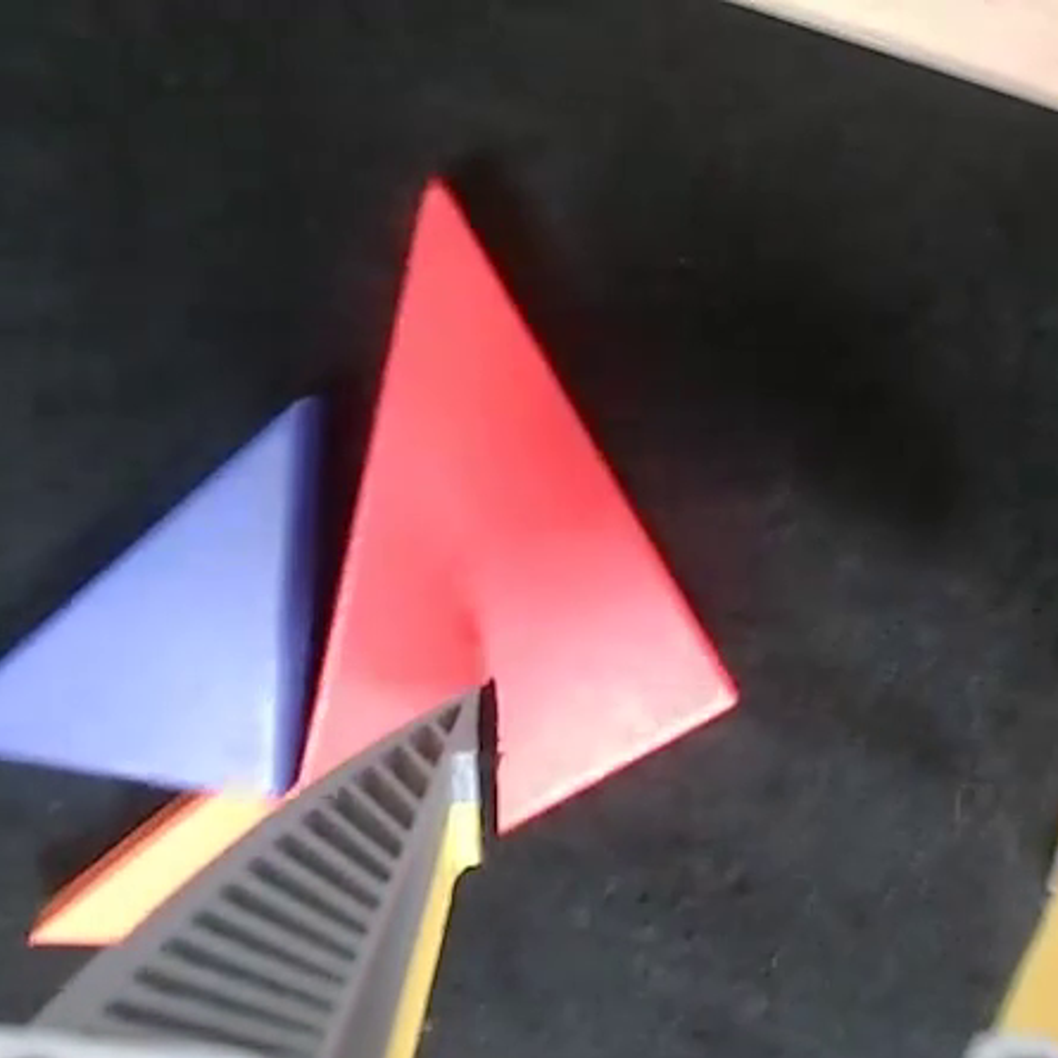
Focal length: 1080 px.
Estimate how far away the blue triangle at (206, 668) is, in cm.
14.3
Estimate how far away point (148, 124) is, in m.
0.119
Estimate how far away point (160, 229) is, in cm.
12.4
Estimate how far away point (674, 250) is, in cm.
12.5
